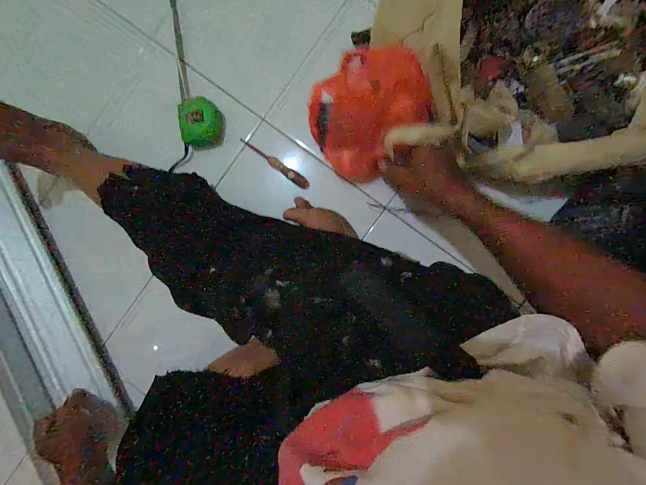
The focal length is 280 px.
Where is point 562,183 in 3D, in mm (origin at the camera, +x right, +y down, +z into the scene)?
(345, -84, 408)

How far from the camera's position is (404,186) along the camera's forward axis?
1.693 ft

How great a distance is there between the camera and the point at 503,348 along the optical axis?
27.2 cm

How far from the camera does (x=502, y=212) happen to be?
451 millimetres

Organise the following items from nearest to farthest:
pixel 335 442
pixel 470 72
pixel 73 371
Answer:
pixel 335 442 → pixel 470 72 → pixel 73 371

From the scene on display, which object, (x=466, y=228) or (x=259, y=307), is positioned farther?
(x=466, y=228)

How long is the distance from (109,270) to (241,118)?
47.8 cm

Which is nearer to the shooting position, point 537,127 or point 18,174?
point 537,127

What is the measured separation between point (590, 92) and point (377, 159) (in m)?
0.35

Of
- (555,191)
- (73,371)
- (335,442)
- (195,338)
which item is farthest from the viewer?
(195,338)

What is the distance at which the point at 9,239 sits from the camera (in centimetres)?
55.2

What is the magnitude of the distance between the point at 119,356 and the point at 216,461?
1.012 ft

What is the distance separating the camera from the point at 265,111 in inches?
22.20

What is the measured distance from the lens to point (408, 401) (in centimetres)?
22.9

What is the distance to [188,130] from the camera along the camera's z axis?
1.796ft

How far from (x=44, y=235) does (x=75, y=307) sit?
0.17m

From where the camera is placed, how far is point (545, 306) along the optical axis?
409 mm

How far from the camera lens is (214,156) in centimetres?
56.9

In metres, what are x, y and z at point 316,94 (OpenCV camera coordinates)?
(-0.011, -0.250, 0.481)

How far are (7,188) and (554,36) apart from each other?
1.03m

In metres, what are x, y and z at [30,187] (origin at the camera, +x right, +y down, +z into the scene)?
(-0.614, -0.116, 0.596)

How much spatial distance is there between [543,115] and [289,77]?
0.46 metres

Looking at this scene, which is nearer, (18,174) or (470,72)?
(470,72)
